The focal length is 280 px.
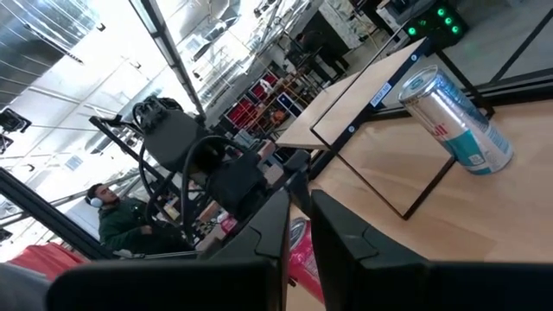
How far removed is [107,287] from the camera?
0.04 metres

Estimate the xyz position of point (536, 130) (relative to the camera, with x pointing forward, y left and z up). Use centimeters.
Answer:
(31.5, -29.5, 2.7)

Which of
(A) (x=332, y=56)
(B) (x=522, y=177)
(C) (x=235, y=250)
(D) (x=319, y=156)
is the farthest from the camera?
(A) (x=332, y=56)

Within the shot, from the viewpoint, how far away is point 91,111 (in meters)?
3.63

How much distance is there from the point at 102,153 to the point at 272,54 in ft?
9.29

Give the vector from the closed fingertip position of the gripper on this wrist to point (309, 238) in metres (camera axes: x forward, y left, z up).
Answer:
(0.177, -0.024, -0.066)

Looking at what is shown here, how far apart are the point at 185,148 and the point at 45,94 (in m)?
3.46

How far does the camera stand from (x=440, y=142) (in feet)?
1.08

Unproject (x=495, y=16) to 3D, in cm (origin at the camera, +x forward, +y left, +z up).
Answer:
(261.7, -206.9, 130.1)

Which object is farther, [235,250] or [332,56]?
[332,56]

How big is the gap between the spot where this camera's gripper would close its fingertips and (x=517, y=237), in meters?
0.26

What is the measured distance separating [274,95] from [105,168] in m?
2.63

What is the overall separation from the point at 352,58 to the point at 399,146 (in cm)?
418.7

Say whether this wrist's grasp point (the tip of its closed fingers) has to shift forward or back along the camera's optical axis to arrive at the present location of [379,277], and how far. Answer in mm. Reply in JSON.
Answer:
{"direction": "back", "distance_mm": 57}

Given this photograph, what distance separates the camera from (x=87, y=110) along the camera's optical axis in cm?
354.8

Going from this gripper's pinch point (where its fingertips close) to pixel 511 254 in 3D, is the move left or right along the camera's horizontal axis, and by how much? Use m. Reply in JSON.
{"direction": "right", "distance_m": 0.195}

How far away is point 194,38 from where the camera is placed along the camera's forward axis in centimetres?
414.3

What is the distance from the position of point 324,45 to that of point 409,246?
4.40 m

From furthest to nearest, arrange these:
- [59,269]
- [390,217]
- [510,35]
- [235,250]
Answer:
[59,269] > [510,35] > [390,217] > [235,250]

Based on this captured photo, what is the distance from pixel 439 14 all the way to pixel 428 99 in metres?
3.50

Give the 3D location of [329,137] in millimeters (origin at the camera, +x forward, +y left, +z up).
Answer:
(379, -73, 24)

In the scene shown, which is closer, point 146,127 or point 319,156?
point 146,127

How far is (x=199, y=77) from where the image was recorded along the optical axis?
4.19 metres

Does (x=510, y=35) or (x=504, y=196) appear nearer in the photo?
(x=504, y=196)

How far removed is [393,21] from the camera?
3.70 metres

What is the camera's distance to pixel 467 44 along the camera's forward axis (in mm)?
2697

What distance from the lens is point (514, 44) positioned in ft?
6.69
